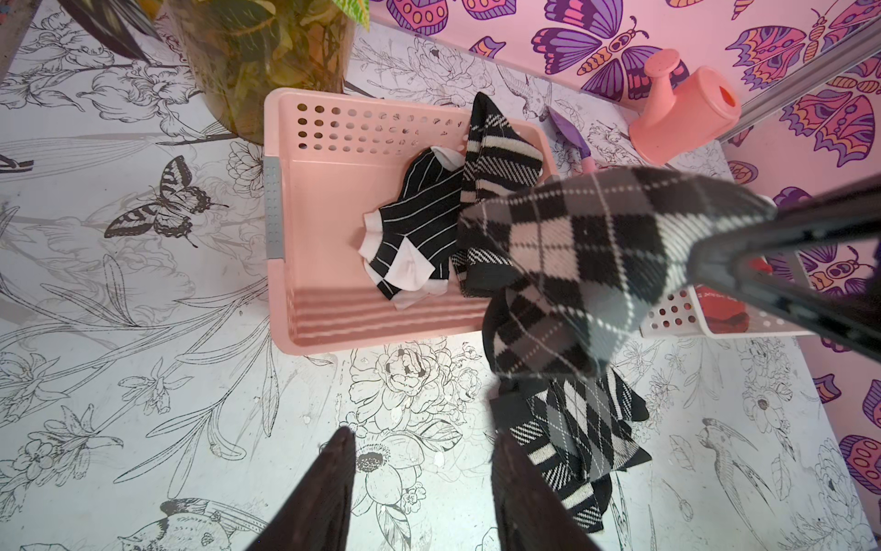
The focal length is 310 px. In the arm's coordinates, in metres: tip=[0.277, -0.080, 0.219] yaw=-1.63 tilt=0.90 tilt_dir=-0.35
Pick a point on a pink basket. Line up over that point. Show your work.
Pink basket: at (324, 215)
Spot straight below the gripper: (346, 417)
Error right in the picture ≈ -0.041 m
Error up in the picture ≈ 0.182 m
Picture right, in the arm's axes = (cos(yaw), sin(yaw)) = (cos(-1.63), sin(-1.63)) = (-0.059, -0.998)
Picture up, in the arm's axes = (-sin(yaw), cos(yaw)) = (0.998, -0.059)
Move = error right × picture right + error up × picture up = -0.041 × (-0.059, -0.998) + 0.182 × (0.998, -0.059) = (0.184, 0.030) m
New position = tip + move = (0.277, -0.080) + (0.184, 0.030) = (0.461, -0.050) m
Distance to move = √(0.184² + 0.030²) = 0.186 m
Lined up already (within 0.02 m)? 0.186 ≥ 0.02, so no
